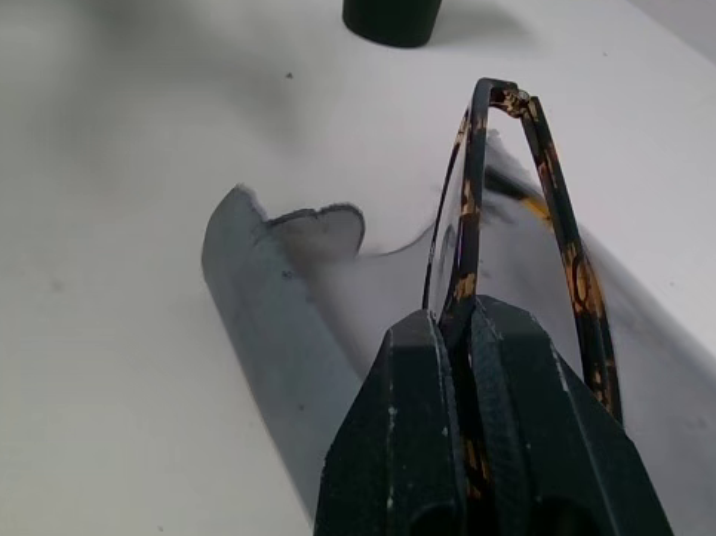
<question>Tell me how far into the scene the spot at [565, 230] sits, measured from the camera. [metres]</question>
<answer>It's roughly 0.113 metres from the lens.</answer>
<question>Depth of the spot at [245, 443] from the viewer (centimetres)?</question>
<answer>Approximately 15.5 centimetres.</answer>
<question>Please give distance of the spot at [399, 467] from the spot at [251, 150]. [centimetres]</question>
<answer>My estimate is 21.5 centimetres.</answer>
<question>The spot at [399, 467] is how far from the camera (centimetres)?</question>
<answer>I'd say 5.9 centimetres.</answer>
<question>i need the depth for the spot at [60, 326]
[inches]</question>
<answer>I'd say 6.8 inches.</answer>
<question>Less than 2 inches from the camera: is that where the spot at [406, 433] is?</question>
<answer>no</answer>
